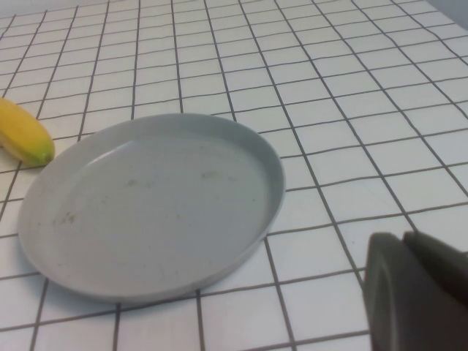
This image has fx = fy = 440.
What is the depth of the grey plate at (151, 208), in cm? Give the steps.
True size ≈ 18.9 cm
Edges: (20, 241), (283, 176)
Apparent size = √((283 - 20)² + (241 - 176)²) = 271 px
Depth = focal length × true size / apparent size = 440 × 18.9 / 271 = 30.7 cm
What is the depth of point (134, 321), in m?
0.268
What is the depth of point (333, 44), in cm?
52.3
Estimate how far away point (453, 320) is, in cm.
7.7
